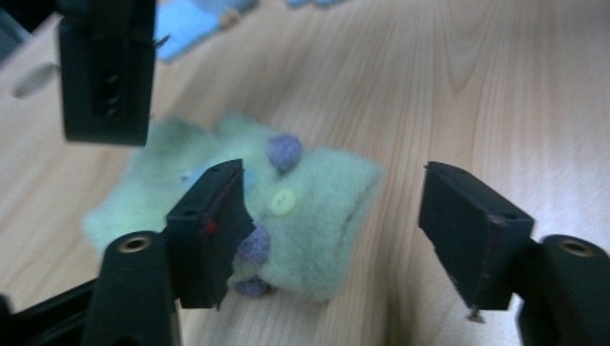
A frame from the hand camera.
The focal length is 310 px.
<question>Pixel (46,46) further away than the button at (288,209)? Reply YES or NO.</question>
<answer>YES.</answer>
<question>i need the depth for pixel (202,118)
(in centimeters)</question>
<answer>Close to 21.6 centimeters.</answer>
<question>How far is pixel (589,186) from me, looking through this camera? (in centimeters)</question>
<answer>The depth is 13.0 centimeters.</answer>
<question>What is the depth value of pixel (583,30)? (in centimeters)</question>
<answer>Close to 17.2 centimeters.</answer>
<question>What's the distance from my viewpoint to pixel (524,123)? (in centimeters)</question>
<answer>Close to 15.3 centimeters.</answer>
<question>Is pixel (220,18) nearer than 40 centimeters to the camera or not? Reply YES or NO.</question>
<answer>YES.</answer>
